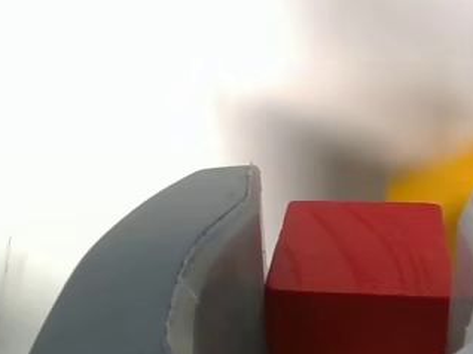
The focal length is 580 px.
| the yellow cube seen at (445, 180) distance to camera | 22 cm |
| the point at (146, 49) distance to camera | 22 cm |
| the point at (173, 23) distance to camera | 21 cm |
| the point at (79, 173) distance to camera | 25 cm |
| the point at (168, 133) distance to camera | 23 cm |
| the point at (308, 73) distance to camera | 21 cm |
